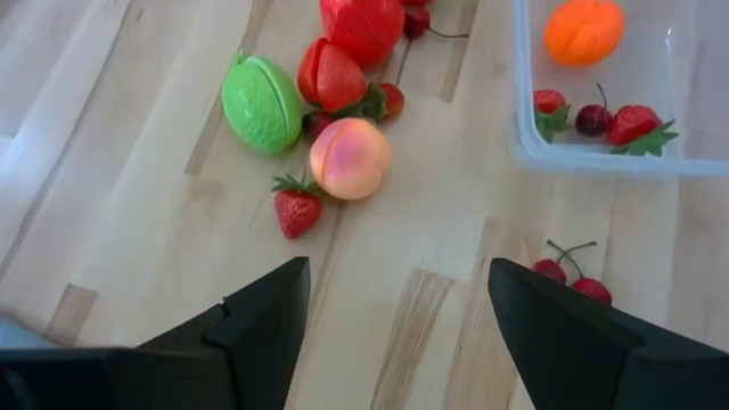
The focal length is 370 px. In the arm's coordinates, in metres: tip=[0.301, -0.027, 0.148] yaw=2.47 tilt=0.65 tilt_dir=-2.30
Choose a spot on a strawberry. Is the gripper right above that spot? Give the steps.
Strawberry: pixel (297, 211)
Going straight down, the gripper lands at: (373, 301)
Offset right in the image ≈ -0.052 m
Offset up in the image ≈ 0.057 m
Image right, in the arm's axes = (cos(yaw), sin(yaw)) = (cos(2.47), sin(2.47)) = (-0.783, 0.622)
Image up, in the arm's axes = (-sin(yaw), cos(yaw)) = (-0.622, -0.783)
Move = offset right · image right + offset up · image up = -0.052 · (-0.783, 0.622) + 0.057 · (-0.622, -0.783) = (0.005, -0.077) m
Goal = tip + move = (0.301, -0.027) + (0.005, -0.077) = (0.306, -0.104) m
Distance to move = √(0.005² + (-0.077)²) = 0.077 m
Lined up (within 0.02 m)? 0.077 ≥ 0.02, so no
